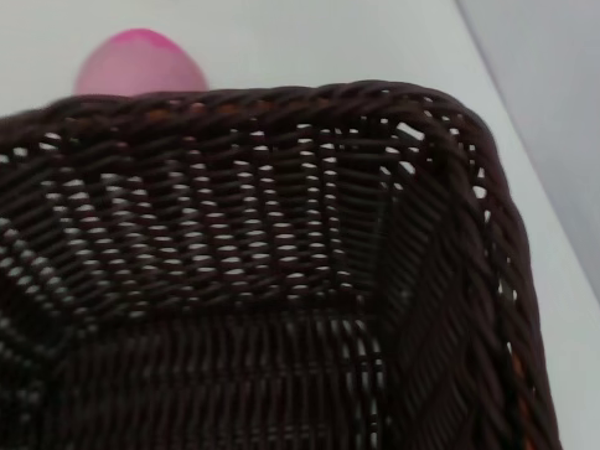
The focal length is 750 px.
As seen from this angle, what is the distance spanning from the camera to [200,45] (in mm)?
461

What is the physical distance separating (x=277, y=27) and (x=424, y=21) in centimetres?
10.5

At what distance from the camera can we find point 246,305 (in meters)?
0.373

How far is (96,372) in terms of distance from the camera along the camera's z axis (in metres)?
0.351

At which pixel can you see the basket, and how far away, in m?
(234, 286), 0.367 m

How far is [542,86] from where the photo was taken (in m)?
0.421

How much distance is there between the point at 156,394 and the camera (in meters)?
0.345

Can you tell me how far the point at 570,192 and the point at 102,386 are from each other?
25.7 cm

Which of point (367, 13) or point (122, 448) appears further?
point (367, 13)

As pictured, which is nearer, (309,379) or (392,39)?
(309,379)

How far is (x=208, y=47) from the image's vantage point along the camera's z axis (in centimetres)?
46.0

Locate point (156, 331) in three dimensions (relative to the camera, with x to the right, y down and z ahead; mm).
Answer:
(-69, 51, 365)

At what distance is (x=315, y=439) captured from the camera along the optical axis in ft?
1.121

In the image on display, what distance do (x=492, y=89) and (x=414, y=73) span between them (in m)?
0.051

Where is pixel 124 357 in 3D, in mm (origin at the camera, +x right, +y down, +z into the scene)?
(-82, 62, 356)

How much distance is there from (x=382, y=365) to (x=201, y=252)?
0.102 m

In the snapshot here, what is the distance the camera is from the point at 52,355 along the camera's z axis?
1.159 ft
